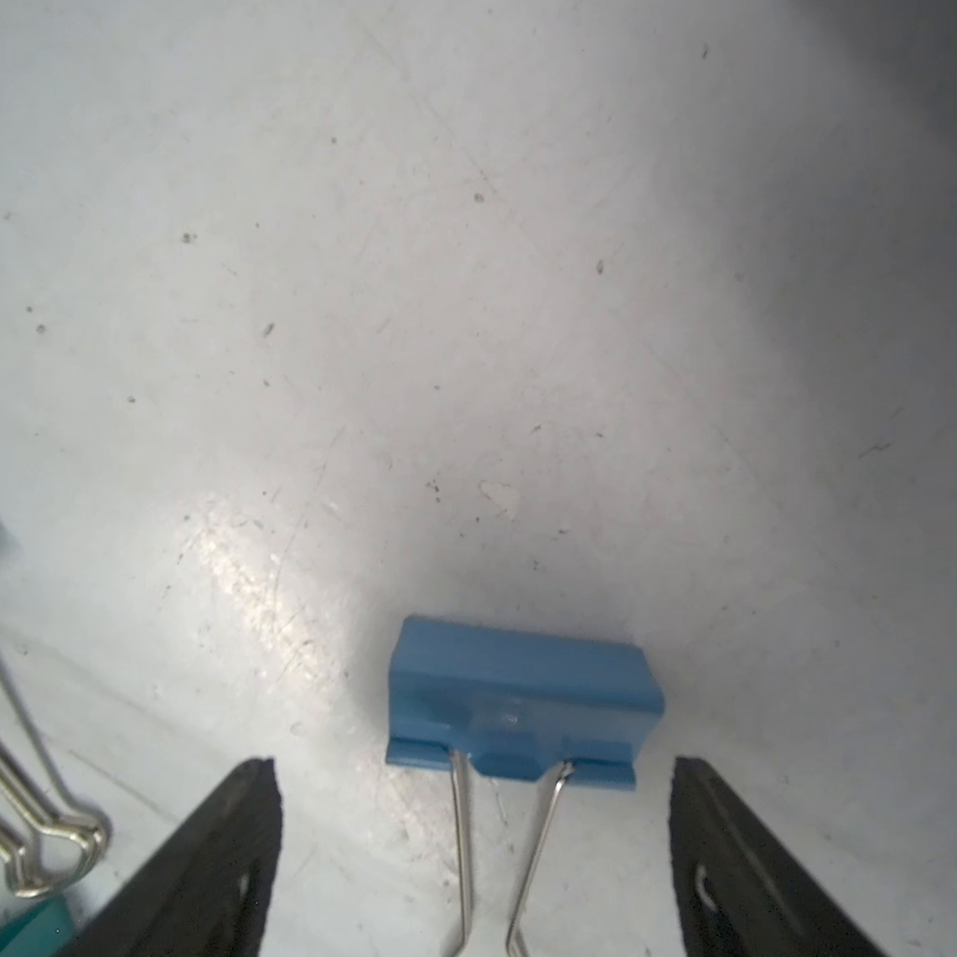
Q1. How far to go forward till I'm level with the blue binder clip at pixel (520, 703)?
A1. 1.4 cm

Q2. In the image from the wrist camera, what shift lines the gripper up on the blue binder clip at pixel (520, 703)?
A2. right: 0.8 cm; up: 0.4 cm

